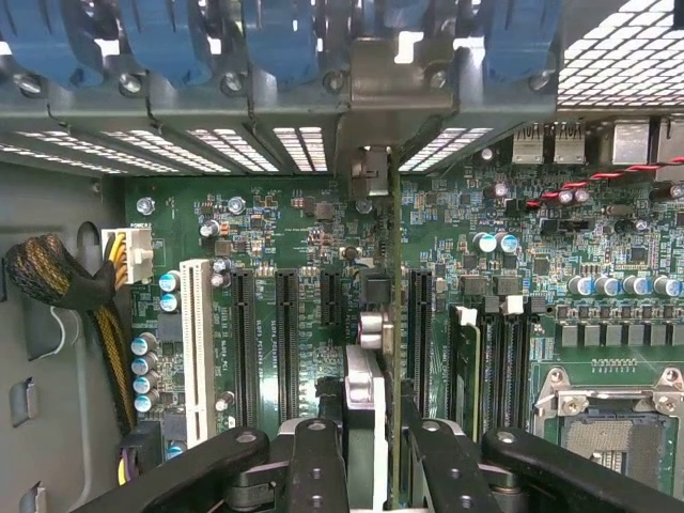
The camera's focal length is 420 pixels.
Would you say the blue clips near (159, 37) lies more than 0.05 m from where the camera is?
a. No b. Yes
b. Yes
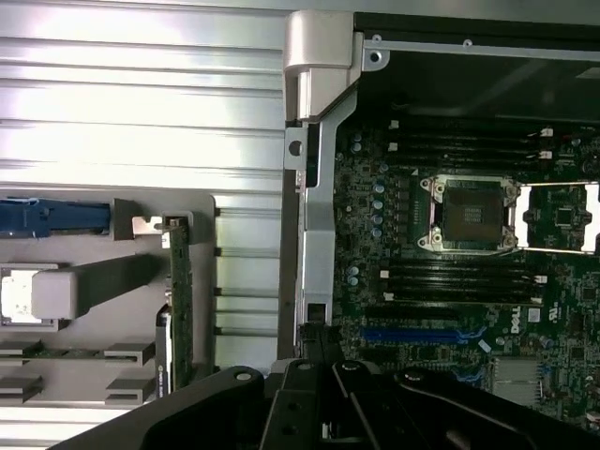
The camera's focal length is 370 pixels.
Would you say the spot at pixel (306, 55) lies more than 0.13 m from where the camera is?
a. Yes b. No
a. Yes
